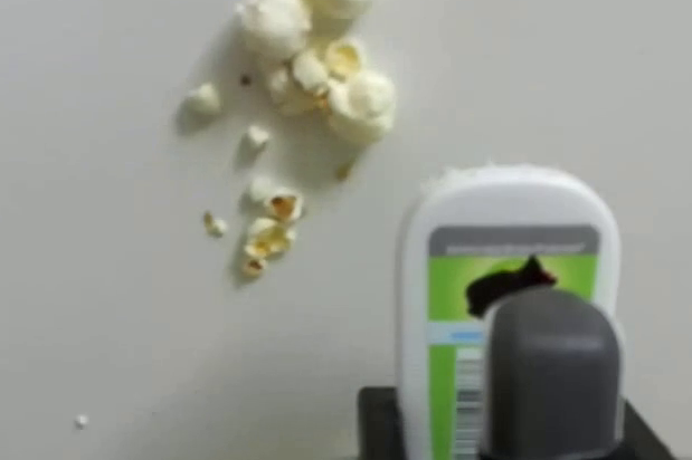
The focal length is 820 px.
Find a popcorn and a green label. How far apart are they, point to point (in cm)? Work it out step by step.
Popcorn: at (273, 12), depth ~ 18.8 cm
Green label: at (492, 261), depth ~ 15.5 cm
Difference across the image ~ 7.5 cm
Depth difference = 18.8 - 15.5 = 3.3 cm
Straight-line distance = sqrt(difference across the image**2 + depth difference**2) = sqrt(7.5**2 + 3.3**2) = 8.2 cm
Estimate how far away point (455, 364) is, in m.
0.161
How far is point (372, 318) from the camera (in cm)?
22.5
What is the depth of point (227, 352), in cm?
23.1
